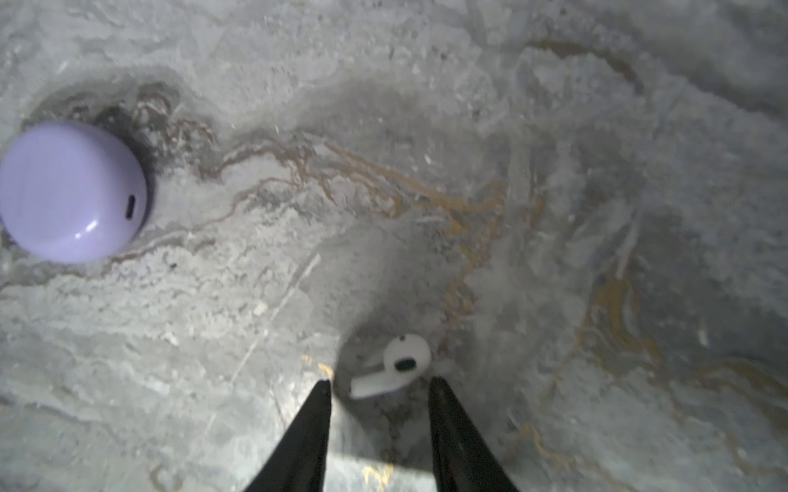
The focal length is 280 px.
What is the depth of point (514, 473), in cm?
9.4
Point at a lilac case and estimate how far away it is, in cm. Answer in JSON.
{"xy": [72, 178], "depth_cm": 9.6}
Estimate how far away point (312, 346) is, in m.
0.104
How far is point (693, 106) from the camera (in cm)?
8.7
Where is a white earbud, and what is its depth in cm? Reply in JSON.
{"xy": [406, 354], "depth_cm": 8.5}
